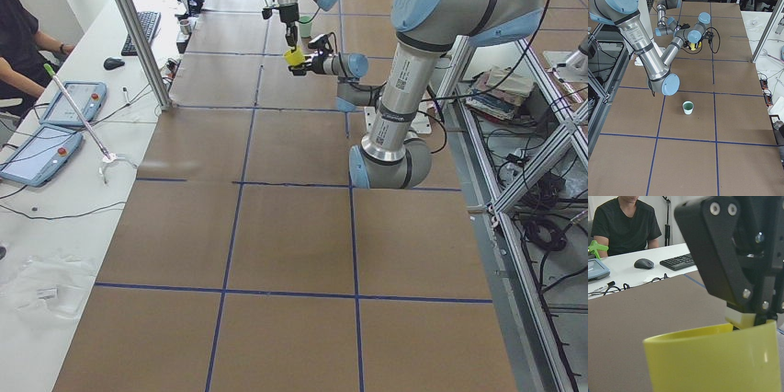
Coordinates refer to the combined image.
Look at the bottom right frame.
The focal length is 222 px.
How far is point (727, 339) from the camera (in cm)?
11.6
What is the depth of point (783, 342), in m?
0.482
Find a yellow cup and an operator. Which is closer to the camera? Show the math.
Yellow cup: pixel (715, 358), depth ≈ 11.5 cm
Operator: pixel (624, 215), depth ≈ 160.8 cm
Depths: 11.5 < 160.8
Closer to the camera: yellow cup
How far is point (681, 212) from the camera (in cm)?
11.9
